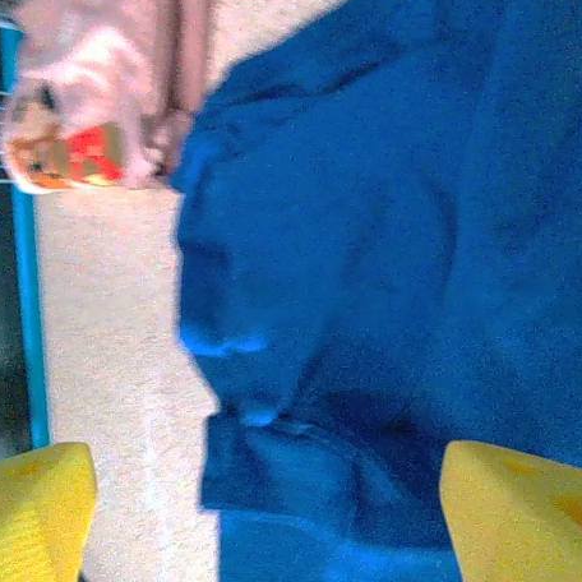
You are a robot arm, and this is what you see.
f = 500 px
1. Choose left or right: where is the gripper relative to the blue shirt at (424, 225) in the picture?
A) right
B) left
B) left
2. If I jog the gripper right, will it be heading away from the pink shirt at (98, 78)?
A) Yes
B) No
A) Yes
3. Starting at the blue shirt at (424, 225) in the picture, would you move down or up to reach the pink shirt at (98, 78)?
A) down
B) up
B) up
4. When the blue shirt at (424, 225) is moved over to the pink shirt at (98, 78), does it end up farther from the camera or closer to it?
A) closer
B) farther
B) farther
